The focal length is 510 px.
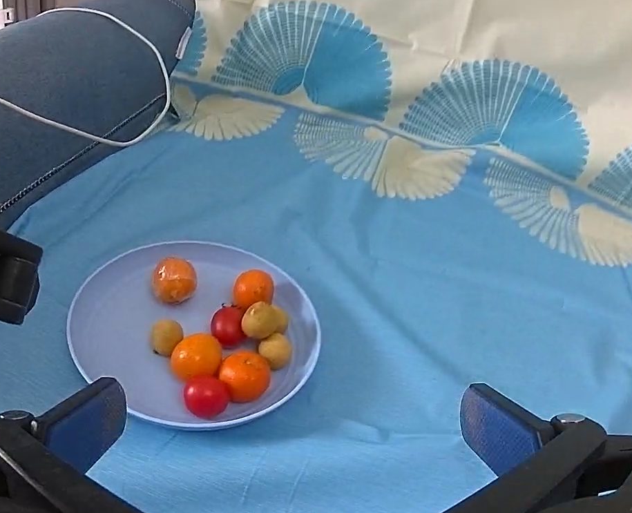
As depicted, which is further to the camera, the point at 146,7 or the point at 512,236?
the point at 146,7

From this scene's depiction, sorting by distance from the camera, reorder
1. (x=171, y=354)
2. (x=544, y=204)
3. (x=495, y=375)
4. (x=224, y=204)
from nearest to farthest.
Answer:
(x=171, y=354) → (x=495, y=375) → (x=224, y=204) → (x=544, y=204)

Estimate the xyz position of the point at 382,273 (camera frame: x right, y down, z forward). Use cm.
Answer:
(6.5, 1.6, 49.8)

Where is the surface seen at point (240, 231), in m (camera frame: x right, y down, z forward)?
(-0.074, -0.024, 0.502)

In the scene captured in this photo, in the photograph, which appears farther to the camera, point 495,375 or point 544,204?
point 544,204

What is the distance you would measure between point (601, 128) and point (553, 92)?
8.3 cm

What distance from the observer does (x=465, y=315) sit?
46.9 cm

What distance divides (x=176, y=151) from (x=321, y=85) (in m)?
0.234

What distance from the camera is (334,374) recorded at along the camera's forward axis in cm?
39.1

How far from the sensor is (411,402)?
0.379 m

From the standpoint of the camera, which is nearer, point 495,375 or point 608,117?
point 495,375

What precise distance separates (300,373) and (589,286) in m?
0.366

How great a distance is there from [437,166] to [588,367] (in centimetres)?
33.6

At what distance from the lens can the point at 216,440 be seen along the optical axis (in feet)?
1.048

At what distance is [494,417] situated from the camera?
0.111 m

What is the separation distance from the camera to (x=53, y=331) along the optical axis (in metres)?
0.369

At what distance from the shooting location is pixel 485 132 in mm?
678

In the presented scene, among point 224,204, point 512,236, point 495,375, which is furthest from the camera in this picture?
point 512,236

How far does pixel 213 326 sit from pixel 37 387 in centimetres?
14.1

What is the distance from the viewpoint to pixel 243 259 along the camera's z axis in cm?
45.2

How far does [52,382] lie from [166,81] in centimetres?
47.9

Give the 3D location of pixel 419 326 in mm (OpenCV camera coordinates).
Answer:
(91, 62, 447)

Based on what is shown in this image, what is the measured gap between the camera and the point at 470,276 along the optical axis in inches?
20.35
